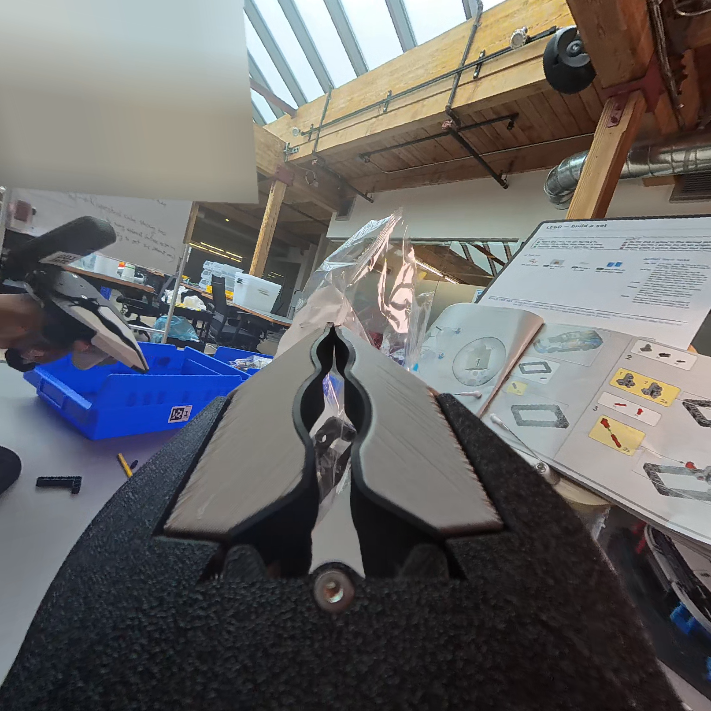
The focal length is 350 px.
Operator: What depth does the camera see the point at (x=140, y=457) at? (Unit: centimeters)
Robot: 47.5 cm
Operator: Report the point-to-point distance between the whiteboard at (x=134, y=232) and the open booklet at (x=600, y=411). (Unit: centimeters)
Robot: 264.8 cm
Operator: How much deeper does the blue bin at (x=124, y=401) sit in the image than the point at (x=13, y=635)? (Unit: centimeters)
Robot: 27.5 cm
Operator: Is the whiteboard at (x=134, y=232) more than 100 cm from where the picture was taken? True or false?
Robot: True
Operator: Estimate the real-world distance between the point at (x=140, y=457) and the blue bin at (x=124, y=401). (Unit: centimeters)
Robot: 8.4 cm
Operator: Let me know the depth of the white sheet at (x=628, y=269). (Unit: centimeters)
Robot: 53.3 cm
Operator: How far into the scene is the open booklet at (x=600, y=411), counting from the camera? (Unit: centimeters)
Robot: 41.8 cm
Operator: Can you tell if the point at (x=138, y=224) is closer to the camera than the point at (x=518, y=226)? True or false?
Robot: True
